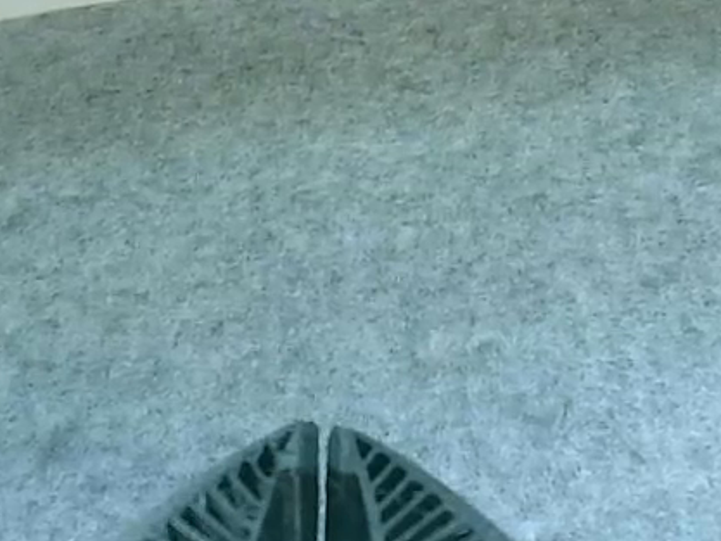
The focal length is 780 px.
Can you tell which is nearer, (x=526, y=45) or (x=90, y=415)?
(x=90, y=415)

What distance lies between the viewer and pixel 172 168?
1.006ft

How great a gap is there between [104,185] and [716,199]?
223 mm

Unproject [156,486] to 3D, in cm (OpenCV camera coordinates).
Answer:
(-6.0, 6.3, 22.7)

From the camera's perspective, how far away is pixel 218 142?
0.31 m

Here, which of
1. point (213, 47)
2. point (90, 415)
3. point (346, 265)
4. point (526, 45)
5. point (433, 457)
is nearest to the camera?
point (433, 457)

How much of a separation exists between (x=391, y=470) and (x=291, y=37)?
10.54 inches

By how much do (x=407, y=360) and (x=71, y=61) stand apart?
0.22 m

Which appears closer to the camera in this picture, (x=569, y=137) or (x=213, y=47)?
(x=569, y=137)

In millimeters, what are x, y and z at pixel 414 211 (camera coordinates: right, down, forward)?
(19, -21, 275)

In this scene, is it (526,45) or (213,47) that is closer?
(526,45)

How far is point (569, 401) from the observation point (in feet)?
0.73

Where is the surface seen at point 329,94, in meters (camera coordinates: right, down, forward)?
(-0.013, -0.071, 0.319)

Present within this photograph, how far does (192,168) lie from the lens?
30.5 cm

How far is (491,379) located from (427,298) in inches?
1.42

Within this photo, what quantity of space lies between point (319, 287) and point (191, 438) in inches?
2.53

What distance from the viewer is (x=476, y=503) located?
21.0 cm

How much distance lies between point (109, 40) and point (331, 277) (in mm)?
180

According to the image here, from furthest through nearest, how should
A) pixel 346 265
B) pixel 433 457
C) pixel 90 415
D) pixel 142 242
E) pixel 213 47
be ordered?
pixel 213 47
pixel 142 242
pixel 346 265
pixel 90 415
pixel 433 457

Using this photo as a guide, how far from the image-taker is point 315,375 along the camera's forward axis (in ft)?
0.79

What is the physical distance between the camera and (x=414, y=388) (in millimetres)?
233

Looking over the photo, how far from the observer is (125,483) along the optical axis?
0.752 feet

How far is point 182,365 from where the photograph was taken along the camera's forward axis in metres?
0.25
